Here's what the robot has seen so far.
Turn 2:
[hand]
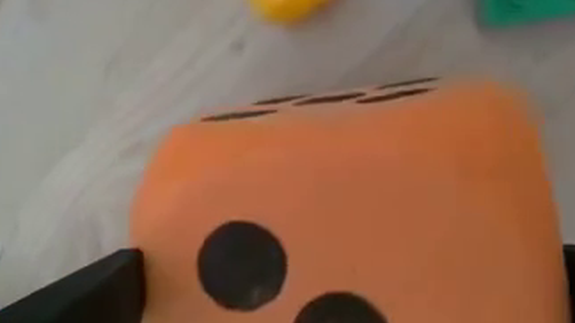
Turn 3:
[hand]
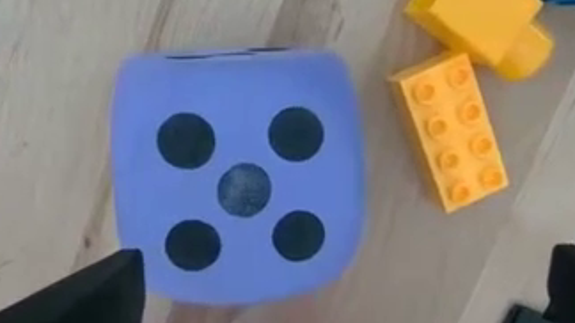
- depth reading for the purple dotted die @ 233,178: 17.5cm
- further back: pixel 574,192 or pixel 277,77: pixel 574,192
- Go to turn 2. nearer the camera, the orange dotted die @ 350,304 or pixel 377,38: the orange dotted die @ 350,304
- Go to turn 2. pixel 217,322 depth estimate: 10.6cm
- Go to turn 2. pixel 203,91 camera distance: 18.1cm
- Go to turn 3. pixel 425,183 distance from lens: 26.9cm
